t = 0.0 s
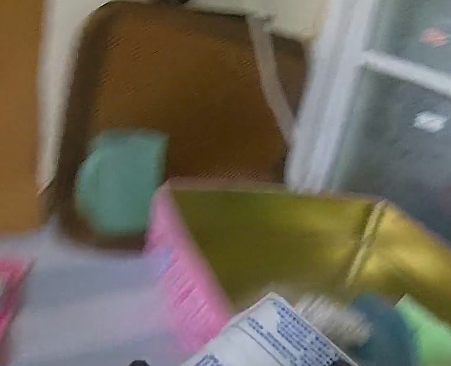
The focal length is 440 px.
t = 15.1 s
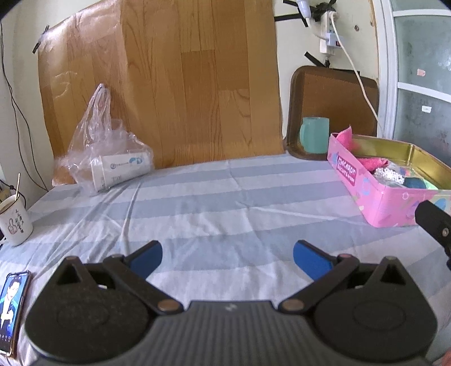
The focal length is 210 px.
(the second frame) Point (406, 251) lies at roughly 221 millimeters from the camera.
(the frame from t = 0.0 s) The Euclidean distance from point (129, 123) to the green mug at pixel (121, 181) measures 84 millimeters.
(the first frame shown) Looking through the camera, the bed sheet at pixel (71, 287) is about 376 millimeters away.
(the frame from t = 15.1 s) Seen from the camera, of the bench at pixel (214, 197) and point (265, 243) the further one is the bench at pixel (214, 197).
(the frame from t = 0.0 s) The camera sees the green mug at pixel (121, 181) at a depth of 476 millimeters.
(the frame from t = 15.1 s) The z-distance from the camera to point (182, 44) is 442 millimeters.
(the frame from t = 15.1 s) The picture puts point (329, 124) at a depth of 539 millimeters.
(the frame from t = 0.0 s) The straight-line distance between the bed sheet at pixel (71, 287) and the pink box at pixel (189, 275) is 127 millimeters.
